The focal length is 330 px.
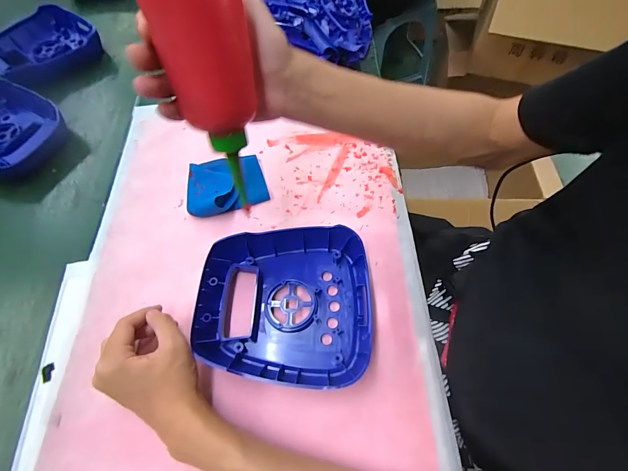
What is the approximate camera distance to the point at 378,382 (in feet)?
1.09

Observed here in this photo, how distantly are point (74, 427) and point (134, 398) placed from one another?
104mm

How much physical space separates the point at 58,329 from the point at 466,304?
1.525 feet

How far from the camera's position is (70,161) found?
1.677 ft

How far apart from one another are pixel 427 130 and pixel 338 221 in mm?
153

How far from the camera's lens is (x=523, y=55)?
1.09 metres

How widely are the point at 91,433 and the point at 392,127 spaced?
16.46 inches

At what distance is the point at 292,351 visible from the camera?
343 millimetres

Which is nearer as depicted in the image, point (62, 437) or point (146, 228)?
point (62, 437)

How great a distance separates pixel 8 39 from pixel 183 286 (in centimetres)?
63.3

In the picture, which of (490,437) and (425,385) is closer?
(490,437)

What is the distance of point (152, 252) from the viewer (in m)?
0.41

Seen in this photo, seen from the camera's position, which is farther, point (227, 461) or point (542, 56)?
point (542, 56)

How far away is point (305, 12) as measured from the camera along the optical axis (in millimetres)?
553

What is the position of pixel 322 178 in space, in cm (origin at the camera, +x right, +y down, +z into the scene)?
(1.2, -8.0, 46.2)

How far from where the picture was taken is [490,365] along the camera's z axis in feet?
0.99

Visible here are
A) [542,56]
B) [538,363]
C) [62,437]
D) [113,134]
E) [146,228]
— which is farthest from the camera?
[542,56]

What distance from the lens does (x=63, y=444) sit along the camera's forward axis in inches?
12.61

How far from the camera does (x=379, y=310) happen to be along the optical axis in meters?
0.36

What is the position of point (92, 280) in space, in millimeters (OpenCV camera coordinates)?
(-264, 53, 395)

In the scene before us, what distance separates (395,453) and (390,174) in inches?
12.80

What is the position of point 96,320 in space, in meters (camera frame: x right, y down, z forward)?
(-0.245, 0.096, 0.374)

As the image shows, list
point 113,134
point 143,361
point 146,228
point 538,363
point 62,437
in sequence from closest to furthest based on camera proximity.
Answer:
point 538,363 < point 143,361 < point 62,437 < point 146,228 < point 113,134
